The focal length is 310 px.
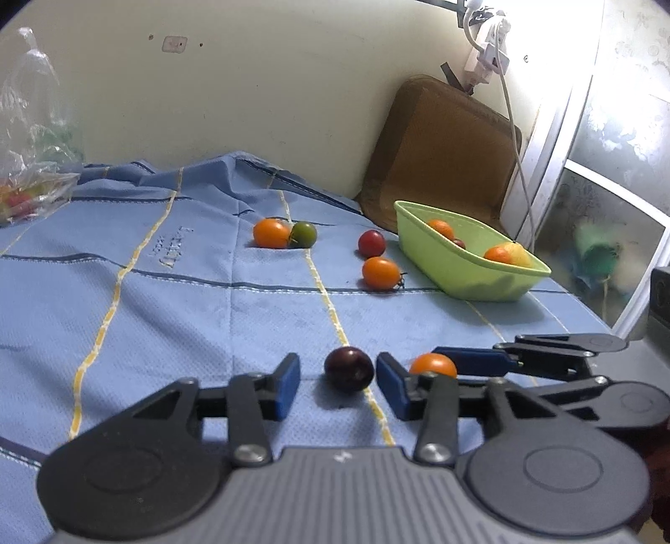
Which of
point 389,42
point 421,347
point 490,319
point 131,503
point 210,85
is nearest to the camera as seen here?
point 131,503

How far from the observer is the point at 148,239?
0.242 meters

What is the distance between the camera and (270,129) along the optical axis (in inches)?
16.25

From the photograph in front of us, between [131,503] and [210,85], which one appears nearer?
[131,503]

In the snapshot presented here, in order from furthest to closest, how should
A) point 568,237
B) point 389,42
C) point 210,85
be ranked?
point 568,237 → point 389,42 → point 210,85

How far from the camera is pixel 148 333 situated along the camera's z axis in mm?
156

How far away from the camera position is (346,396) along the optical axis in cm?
16.3

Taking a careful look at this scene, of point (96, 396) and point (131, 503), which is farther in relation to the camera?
point (96, 396)

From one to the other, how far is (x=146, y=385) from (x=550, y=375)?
230 millimetres

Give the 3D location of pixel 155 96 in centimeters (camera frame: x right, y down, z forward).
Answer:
(-25.8, -26.4, 31.4)

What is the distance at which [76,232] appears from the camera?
8.28 inches

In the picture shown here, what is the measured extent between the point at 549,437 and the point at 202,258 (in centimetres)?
25.3

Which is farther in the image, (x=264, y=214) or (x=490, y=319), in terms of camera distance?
(x=264, y=214)

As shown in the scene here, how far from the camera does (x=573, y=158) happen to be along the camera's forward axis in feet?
1.777

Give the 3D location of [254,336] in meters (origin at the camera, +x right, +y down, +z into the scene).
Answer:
(-0.053, 0.030, 0.184)

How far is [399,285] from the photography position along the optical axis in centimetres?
28.6

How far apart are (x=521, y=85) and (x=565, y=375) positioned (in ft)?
2.203

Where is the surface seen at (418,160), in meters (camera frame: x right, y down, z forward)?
(0.134, -0.224, 0.508)

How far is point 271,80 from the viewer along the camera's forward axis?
0.369 metres

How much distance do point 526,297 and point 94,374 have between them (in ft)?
1.485

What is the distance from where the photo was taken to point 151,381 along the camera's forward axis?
131mm

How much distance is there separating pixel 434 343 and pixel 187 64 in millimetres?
454

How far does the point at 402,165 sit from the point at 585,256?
47.1 cm
